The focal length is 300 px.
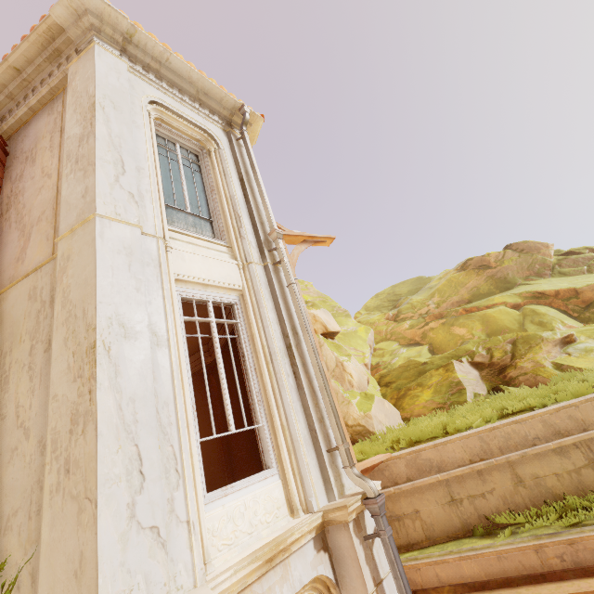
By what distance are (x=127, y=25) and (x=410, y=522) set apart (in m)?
10.7

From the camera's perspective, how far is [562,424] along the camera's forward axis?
5727mm

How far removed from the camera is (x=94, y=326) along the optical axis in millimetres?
2957

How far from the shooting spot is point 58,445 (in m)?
2.69

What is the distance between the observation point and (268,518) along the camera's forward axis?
3586 mm

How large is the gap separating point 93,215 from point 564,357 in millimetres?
12405

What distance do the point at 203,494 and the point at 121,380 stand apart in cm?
155

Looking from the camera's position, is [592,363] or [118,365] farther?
[592,363]

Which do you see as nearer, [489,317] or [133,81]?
[133,81]

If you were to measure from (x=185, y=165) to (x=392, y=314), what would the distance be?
16370 mm

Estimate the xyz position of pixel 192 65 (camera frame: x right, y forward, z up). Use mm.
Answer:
(-2197, 6250, 4873)

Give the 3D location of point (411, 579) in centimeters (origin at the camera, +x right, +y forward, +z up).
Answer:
(197, 511, -486)

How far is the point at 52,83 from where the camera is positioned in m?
5.44

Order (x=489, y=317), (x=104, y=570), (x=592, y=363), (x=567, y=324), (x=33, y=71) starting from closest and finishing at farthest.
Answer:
(x=104, y=570) → (x=33, y=71) → (x=592, y=363) → (x=567, y=324) → (x=489, y=317)

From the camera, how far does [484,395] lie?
9141 mm

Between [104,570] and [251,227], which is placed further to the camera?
[251,227]

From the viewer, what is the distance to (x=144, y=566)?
2342 mm

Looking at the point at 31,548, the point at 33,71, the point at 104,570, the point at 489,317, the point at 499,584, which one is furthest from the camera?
the point at 489,317

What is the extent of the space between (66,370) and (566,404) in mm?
8177

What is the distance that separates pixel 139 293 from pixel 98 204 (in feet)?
4.13

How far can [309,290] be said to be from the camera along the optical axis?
20.4 metres

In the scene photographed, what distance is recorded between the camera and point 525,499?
5.48 meters

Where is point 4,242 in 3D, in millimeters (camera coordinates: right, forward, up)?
(-4649, 4715, 862)
